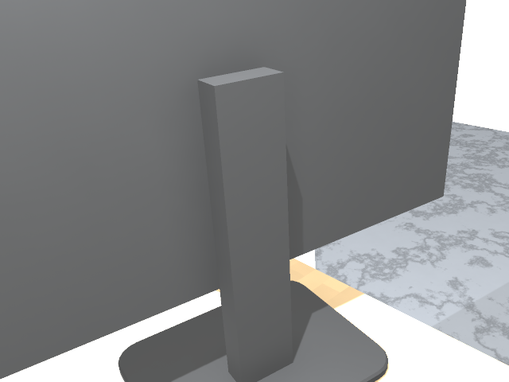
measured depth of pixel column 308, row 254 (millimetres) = 1829
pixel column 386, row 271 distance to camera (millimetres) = 2056
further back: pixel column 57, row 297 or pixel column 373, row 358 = pixel column 373, row 358
